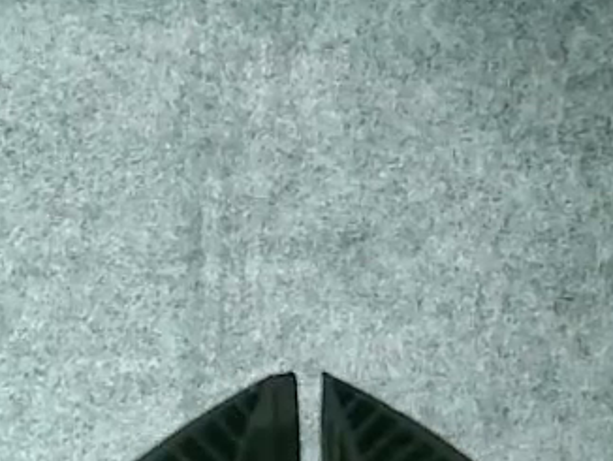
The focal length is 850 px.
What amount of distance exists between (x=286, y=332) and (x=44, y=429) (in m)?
0.08

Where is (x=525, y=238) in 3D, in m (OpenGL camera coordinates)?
(0.059, -0.002, -0.226)

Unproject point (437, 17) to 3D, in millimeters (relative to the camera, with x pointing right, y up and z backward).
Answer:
(33, 54, -215)

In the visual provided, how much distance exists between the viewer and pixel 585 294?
0.748 feet

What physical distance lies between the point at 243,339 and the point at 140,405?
36 millimetres

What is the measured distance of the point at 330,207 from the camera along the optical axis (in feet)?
0.75

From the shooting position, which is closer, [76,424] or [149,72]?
[149,72]

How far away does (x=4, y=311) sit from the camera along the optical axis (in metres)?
0.24

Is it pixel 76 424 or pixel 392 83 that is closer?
pixel 392 83

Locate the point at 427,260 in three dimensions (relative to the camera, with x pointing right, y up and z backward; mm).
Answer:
(33, -8, -229)

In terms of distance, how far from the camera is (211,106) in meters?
0.22

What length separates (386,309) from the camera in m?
0.23

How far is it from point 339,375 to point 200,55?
9.4cm

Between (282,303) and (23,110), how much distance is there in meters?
0.09

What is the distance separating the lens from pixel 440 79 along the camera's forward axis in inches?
8.59

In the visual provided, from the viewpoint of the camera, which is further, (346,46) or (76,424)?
(76,424)

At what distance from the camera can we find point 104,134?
0.746 feet

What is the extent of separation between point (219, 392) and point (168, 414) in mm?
16

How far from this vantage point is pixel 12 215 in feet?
0.77

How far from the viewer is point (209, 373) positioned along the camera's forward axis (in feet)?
0.79
